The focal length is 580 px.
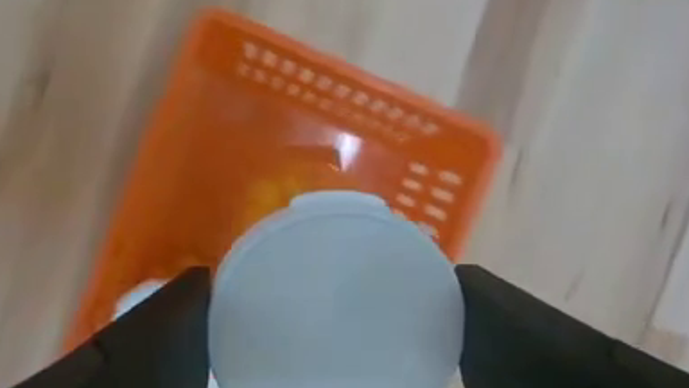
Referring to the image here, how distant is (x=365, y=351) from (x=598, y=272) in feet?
0.725

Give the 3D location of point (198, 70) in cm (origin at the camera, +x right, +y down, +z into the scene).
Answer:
(-5.3, -4.4, 20.6)

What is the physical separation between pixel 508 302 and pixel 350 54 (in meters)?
0.177

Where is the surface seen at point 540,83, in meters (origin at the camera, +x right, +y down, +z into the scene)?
(0.086, -0.049, 0.270)

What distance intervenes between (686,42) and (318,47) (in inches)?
6.69

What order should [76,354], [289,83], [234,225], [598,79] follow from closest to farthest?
[76,354] → [289,83] → [234,225] → [598,79]

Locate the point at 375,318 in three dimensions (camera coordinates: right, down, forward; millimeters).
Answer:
(5, 21, 99)

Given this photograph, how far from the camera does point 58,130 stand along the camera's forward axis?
22.6 cm

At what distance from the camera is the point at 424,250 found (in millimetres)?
99

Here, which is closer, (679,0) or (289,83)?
(289,83)

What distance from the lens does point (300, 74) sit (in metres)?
0.205

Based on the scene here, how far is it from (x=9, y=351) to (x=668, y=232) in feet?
0.995

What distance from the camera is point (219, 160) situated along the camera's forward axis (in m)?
0.240

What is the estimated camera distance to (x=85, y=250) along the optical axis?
23.4cm

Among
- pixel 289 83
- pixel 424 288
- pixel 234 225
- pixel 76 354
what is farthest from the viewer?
pixel 234 225

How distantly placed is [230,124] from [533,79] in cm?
13.6

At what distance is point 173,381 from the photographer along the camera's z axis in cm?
7.5

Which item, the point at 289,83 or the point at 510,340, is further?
the point at 289,83

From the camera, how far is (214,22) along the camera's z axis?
0.595 ft

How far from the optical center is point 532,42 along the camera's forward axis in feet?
0.876

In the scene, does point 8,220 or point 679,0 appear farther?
point 679,0

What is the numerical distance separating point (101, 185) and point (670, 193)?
259 millimetres

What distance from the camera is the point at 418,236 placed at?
9.9cm
